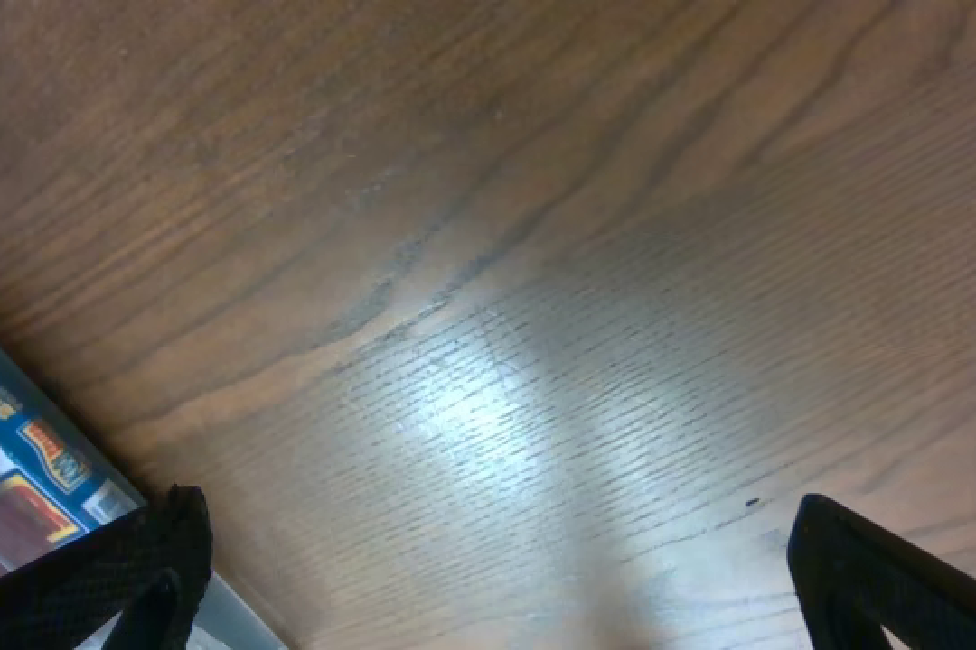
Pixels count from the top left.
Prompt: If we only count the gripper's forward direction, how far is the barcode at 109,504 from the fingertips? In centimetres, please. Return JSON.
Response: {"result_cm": 12.9}

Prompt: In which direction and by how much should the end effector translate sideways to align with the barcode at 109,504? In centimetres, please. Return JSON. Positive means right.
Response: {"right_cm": -17.4}

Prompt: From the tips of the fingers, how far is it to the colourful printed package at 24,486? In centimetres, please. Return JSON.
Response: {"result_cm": 25.0}

